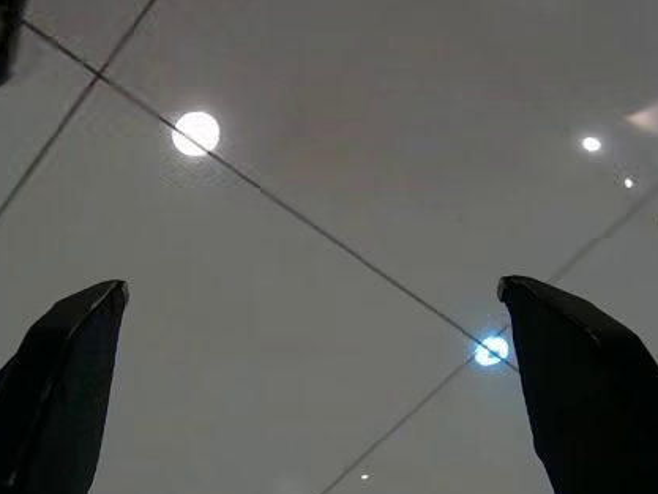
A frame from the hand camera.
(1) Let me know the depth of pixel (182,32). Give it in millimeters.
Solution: 529
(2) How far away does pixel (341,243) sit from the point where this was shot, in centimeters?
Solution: 67.2
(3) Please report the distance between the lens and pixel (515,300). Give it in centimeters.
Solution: 11.7
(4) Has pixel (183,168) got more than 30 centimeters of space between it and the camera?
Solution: yep
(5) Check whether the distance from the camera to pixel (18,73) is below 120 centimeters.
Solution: yep
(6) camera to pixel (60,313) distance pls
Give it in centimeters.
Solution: 9.1
